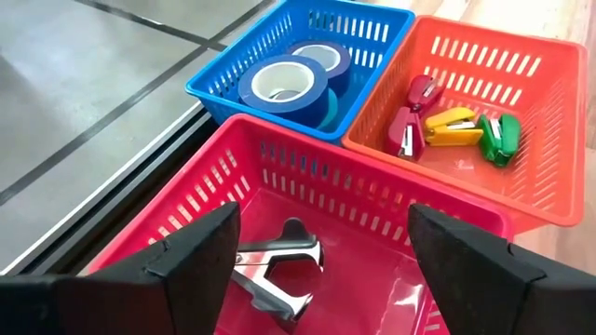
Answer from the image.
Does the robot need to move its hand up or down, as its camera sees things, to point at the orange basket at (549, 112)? up
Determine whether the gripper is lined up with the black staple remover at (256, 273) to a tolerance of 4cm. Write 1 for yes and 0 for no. 0
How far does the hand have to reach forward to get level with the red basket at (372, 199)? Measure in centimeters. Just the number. 5.5
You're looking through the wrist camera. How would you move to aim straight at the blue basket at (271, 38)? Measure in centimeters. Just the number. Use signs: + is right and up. (-3.6, 7.4)
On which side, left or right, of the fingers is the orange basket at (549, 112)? right
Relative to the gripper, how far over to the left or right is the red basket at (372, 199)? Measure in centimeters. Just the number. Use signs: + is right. 3.0
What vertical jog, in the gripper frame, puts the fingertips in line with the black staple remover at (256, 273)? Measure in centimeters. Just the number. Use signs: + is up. -4.8
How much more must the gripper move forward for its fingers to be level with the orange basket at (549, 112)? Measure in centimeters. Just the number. 10.0
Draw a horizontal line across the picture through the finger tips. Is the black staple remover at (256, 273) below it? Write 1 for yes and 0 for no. 1
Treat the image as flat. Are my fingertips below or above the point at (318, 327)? above
